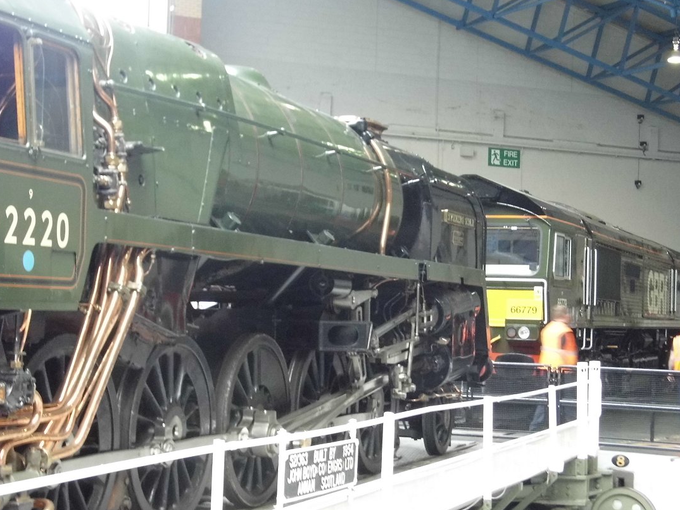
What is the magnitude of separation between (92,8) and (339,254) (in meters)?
2.54

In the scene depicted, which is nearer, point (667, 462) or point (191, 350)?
point (191, 350)

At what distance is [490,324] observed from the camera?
48.6ft

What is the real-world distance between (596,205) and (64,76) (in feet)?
74.0

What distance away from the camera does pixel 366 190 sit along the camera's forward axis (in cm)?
790

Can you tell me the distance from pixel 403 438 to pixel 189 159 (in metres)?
7.34

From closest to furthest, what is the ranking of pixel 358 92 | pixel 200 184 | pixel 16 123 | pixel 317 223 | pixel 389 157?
pixel 16 123 → pixel 200 184 → pixel 317 223 → pixel 389 157 → pixel 358 92

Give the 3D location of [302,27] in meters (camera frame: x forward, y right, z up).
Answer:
(22.27, -0.85, 5.23)

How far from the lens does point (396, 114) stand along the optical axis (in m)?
23.4

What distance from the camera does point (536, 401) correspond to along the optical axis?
1138cm

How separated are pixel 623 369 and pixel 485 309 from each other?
2.43 m

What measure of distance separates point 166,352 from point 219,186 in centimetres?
109

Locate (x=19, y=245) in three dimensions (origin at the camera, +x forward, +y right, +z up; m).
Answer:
(4.24, -1.41, 0.04)

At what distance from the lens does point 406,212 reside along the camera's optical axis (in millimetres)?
8901

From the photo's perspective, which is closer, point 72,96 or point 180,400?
point 72,96

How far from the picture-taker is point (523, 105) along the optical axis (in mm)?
24737

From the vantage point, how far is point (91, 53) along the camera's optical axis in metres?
4.84

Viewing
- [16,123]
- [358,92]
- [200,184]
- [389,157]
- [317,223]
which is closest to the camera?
[16,123]

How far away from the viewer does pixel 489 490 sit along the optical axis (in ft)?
26.9

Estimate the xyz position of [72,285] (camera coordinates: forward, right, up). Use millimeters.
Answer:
(4550, -1264, -142)

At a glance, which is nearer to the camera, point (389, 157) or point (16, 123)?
point (16, 123)

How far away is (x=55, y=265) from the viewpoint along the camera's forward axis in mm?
4451

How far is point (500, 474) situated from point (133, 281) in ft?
15.4
